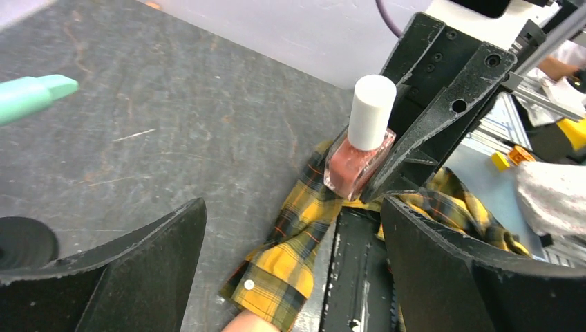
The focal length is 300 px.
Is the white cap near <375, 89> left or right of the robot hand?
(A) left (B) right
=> (B)
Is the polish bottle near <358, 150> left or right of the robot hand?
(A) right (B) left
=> (A)
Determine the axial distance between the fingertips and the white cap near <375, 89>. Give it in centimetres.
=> 1.3 centimetres
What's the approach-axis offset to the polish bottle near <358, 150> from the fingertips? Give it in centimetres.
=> 1.2 centimetres
